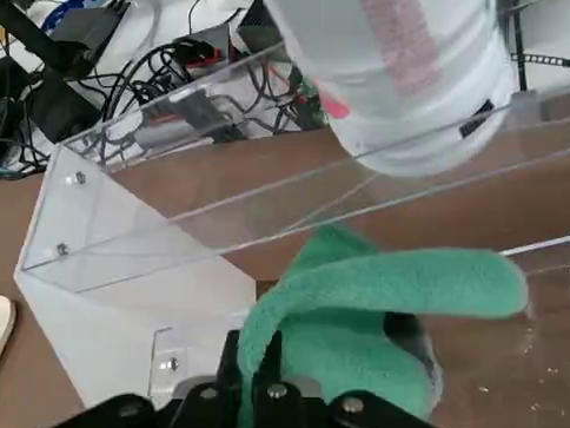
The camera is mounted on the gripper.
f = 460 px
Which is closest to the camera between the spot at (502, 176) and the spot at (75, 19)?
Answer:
spot at (502, 176)
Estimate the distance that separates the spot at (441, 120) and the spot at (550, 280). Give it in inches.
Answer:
8.8
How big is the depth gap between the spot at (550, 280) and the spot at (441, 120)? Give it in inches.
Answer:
6.6
